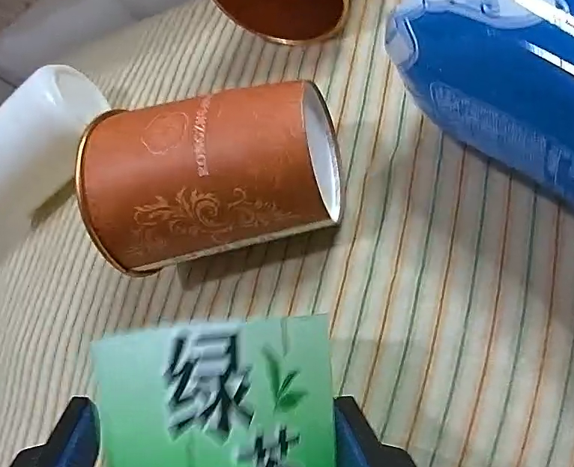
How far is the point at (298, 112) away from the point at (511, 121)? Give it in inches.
about 2.5 inches
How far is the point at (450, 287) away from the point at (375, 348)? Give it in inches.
about 1.3 inches
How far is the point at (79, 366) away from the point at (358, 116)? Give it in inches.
about 7.2 inches
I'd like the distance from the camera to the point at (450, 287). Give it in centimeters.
about 14.5 centimeters
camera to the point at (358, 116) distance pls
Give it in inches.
about 7.5 inches
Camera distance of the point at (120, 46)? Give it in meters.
about 0.338 meters
